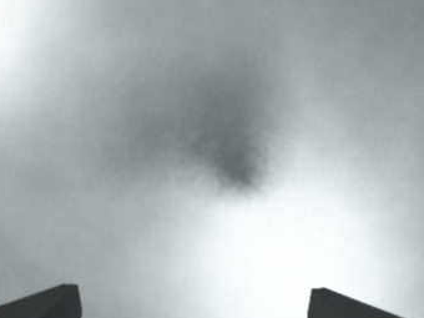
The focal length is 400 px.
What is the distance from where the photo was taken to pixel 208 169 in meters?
0.144

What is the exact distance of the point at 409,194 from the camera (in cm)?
15.0

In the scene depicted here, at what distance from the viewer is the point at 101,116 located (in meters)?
0.139

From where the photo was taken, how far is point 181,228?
0.485 feet

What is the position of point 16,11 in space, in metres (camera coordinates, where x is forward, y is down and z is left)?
(0.131, -0.056, 0.073)

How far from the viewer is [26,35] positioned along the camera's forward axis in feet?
0.436

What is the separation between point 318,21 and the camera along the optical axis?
0.137m

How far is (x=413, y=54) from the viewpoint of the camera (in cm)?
14.0

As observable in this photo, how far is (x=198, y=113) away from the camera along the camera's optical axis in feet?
0.462

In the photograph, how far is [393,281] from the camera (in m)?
0.156
